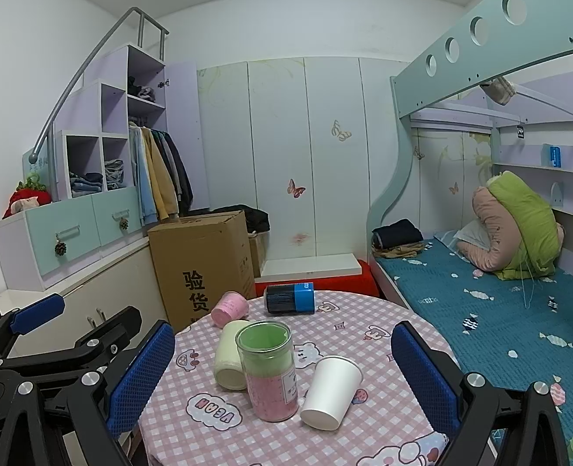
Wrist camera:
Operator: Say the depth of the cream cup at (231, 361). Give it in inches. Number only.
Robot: 14.1
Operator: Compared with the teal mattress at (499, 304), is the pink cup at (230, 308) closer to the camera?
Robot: Yep.
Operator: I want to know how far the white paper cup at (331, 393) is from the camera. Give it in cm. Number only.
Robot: 29.0
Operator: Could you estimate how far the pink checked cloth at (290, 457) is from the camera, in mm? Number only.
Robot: 244
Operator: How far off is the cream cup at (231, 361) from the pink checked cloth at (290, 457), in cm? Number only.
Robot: 16.6
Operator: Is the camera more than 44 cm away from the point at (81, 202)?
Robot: Yep.
